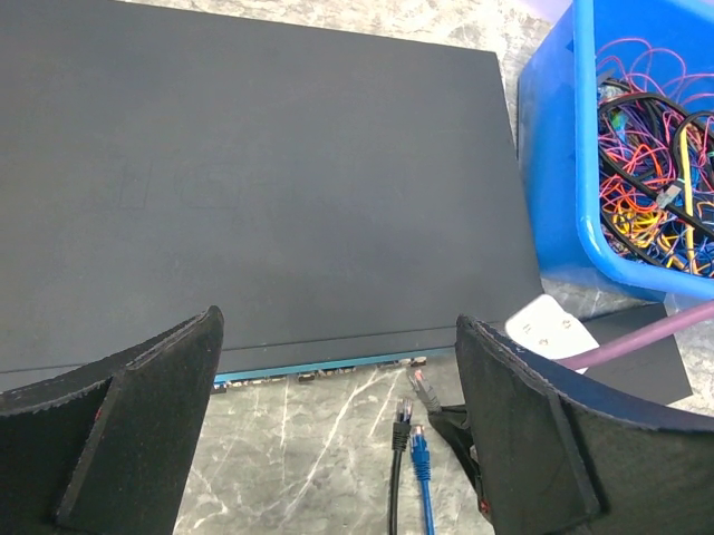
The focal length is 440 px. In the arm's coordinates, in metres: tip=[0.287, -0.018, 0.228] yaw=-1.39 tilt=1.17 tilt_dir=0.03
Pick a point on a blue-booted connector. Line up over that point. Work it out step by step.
Blue-booted connector: at (420, 450)
Going straight down, the gripper lands at: (266, 356)
Offset right in the image ≈ 0.134 m
Offset up in the image ≈ -0.071 m
Image right, in the arm's axes = (cos(yaw), sin(yaw)) = (cos(-1.39), sin(-1.39)) = (0.180, -0.984)
Image up, in the arm's axes = (-sin(yaw), cos(yaw)) = (0.984, 0.180)
Move = offset right × image right + offset up × image up = 0.134 × (0.180, -0.984) + (-0.071) × (0.984, 0.180) = (-0.046, -0.145) m
Target = tip + move = (0.287, -0.018) + (-0.046, -0.145) = (0.241, -0.163) m
Length of the move = √((-0.046)² + (-0.145)²) = 0.152 m
Lined up before moving (within 0.02 m)? 0.152 ≥ 0.02, so no
